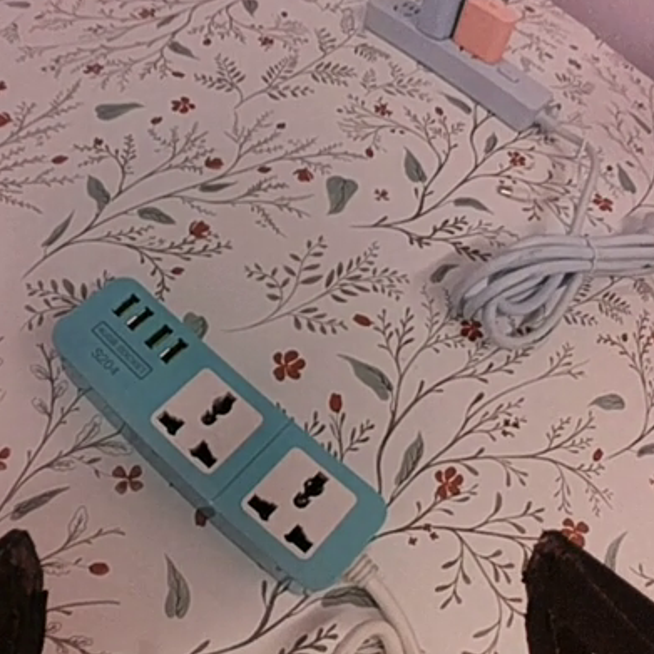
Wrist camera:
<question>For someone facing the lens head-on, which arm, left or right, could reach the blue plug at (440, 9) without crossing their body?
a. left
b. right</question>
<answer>a. left</answer>
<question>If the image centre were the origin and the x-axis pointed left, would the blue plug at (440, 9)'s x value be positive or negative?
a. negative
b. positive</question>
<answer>a. negative</answer>
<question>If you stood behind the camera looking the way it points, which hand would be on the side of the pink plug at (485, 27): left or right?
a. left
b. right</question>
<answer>b. right</answer>
